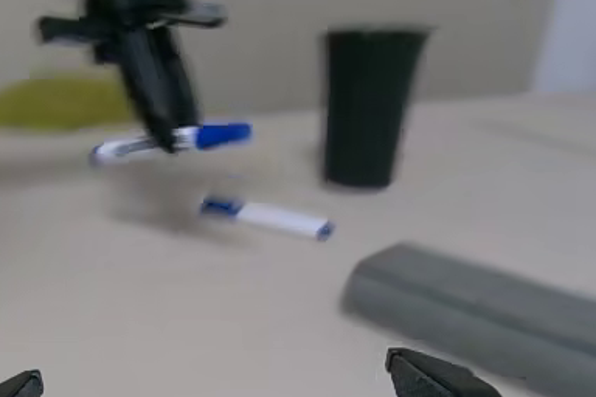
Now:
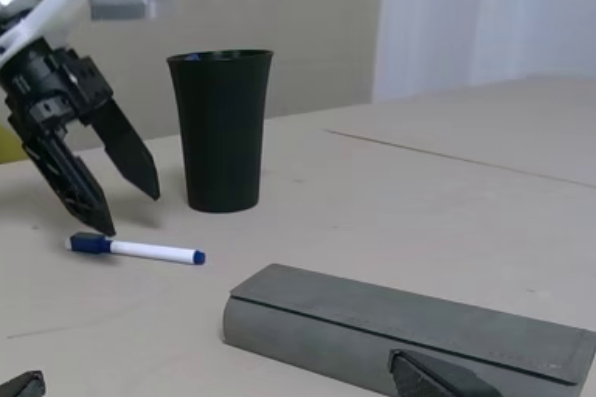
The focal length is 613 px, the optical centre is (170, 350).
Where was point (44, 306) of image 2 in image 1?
[171, 260]
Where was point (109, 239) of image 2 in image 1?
[240, 205]
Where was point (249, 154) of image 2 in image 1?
[390, 134]
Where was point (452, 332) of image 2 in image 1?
[584, 327]
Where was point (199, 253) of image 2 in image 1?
[329, 224]
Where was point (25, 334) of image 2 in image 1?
[152, 283]
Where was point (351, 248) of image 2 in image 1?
[485, 239]
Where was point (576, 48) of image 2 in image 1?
out of view
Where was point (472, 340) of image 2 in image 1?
out of view
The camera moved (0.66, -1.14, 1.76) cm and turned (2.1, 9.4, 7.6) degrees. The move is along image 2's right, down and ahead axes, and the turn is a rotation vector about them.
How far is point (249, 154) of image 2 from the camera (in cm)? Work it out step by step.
In image 1: (390, 134)
Lens distortion: small
Corrected for the turn = (390, 134) rotated by (-2.1, -9.4, -7.6) degrees = (253, 148)
Shift in y = 148 - 154 = -6 px, too small to triangulate
Depth ≈ 46.4 cm
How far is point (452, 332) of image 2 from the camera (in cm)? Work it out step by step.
In image 1: (584, 327)
Lens distortion: small
Corrected for the turn = (584, 327) rotated by (-2.1, -9.4, -7.6) degrees = (446, 307)
Shift in y = 307 - 332 = -25 px
Pixels from centre = 307 - 350 = -43 px
Depth = (focal length · move down - pixels from centre · move ahead) / shift = (613 · (-1.14) - (-43) · 1.76) / (-25) = (-698.82 - (-75.68)) / (-25) = -623.14 / (-25) = 24.9 cm
